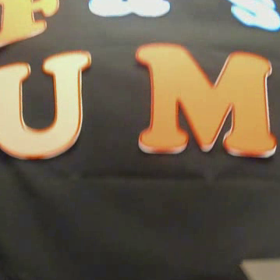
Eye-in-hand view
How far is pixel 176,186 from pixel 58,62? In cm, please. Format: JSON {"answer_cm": 51.2}
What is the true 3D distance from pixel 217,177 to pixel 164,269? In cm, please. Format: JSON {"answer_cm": 33.7}
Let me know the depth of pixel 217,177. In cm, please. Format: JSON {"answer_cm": 65.6}
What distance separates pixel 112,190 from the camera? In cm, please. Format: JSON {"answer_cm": 66.1}
